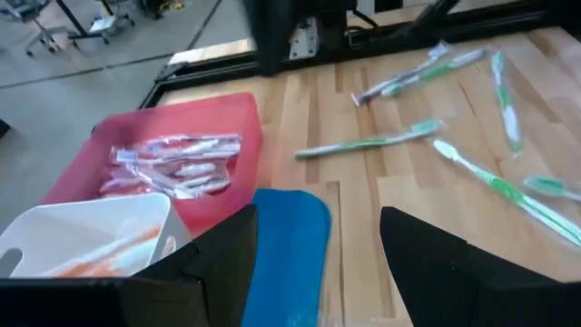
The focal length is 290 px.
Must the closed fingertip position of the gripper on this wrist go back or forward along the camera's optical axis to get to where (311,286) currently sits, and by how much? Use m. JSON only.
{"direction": "forward", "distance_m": 0.170}

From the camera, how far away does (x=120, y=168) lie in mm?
439

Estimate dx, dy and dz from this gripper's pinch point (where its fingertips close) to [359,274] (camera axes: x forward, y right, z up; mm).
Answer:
(170, 53, -84)

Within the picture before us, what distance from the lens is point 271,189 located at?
37.0cm

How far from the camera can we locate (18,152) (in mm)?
2294

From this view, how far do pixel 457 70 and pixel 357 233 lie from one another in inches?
12.61

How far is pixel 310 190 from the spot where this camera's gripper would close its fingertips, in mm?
252

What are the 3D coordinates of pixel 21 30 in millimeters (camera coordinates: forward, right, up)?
(4472, -4161, 2077)

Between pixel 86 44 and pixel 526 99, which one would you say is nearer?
pixel 526 99

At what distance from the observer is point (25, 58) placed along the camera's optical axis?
3775 millimetres

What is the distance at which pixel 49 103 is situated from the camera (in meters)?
2.78

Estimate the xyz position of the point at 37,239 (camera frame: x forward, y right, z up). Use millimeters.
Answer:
(331, -290, -83)

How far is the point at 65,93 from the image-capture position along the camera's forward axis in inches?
111.84

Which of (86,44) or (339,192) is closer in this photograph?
(339,192)

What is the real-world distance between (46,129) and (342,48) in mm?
2891

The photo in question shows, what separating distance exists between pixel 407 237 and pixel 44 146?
2.95m

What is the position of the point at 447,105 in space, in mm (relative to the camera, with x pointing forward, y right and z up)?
(404, 213, 83)

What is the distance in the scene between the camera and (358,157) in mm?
379

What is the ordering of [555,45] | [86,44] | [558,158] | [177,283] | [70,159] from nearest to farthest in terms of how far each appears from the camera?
[177,283] < [558,158] < [555,45] < [70,159] < [86,44]

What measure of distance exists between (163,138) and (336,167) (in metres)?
0.28

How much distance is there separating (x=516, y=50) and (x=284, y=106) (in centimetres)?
37.2

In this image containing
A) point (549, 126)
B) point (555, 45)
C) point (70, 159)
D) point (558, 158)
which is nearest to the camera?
point (558, 158)

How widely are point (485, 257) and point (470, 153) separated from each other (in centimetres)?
32.4

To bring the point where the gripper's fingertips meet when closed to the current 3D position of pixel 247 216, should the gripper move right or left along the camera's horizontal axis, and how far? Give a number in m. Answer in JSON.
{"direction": "left", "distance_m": 0.025}

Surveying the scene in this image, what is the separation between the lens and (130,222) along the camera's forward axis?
0.33 m

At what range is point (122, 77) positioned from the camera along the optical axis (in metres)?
2.81
